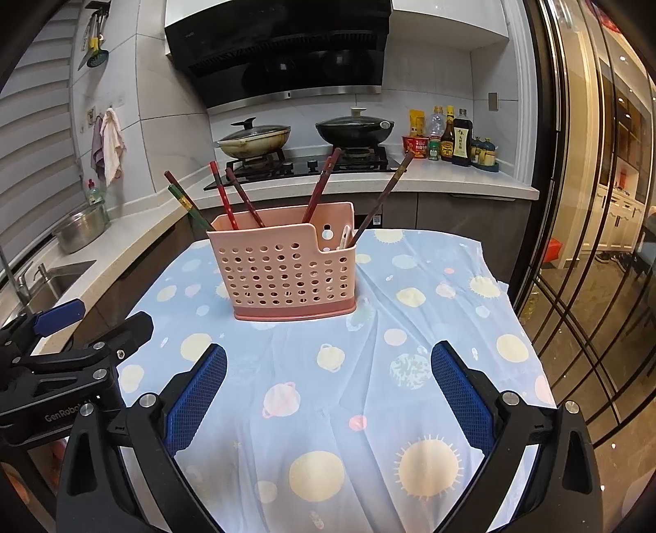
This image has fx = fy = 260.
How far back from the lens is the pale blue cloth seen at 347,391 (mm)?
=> About 259 millimeters.
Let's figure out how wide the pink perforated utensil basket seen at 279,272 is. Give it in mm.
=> About 177 millimeters.
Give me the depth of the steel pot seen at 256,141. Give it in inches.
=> About 33.2 inches.
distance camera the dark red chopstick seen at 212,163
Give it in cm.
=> About 29.9 centimeters.
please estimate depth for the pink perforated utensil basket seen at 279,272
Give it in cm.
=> About 31.3 centimeters.
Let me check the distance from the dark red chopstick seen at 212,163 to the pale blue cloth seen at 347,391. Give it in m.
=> About 0.336 meters.
